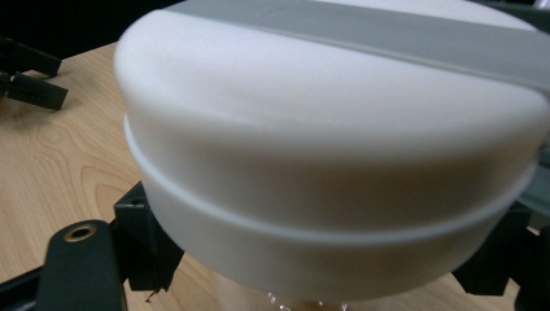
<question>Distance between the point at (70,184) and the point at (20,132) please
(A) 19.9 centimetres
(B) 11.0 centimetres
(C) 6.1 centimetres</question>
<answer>B</answer>
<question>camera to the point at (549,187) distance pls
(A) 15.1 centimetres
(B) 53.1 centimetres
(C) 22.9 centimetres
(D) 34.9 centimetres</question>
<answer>A</answer>
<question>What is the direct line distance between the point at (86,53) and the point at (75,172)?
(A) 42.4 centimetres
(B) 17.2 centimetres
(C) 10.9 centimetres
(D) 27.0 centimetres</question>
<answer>D</answer>
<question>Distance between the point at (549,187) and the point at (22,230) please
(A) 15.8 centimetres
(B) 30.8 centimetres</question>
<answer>B</answer>
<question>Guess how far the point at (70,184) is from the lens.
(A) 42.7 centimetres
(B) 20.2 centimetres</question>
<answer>B</answer>
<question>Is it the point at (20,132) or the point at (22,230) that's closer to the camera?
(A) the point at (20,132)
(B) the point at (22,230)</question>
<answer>B</answer>
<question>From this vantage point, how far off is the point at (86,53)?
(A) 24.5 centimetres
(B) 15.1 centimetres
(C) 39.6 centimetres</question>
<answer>C</answer>
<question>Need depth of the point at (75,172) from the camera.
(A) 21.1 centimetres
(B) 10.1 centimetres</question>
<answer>A</answer>
